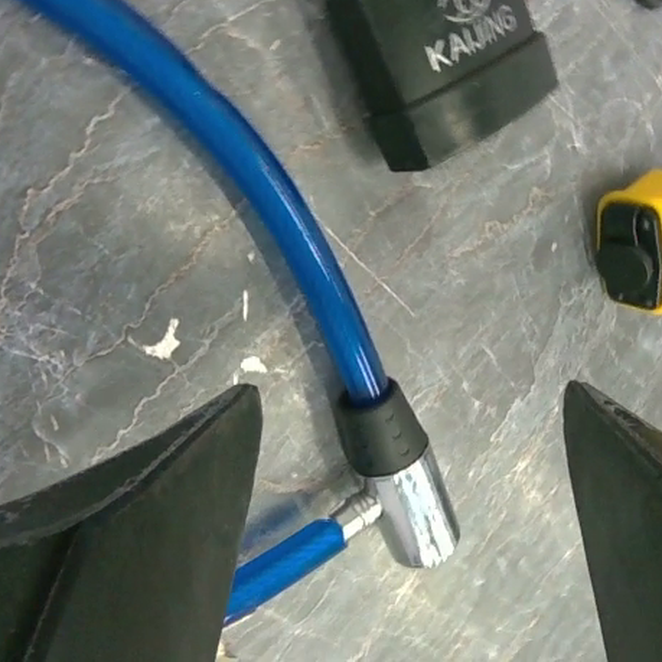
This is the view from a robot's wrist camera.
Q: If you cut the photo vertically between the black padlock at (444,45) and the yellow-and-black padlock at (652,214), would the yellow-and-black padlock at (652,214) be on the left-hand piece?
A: no
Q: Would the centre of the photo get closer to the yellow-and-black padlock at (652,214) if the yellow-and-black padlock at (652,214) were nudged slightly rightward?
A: no
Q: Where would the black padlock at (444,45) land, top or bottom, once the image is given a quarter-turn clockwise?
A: bottom
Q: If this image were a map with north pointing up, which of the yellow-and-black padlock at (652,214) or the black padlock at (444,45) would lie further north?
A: the black padlock
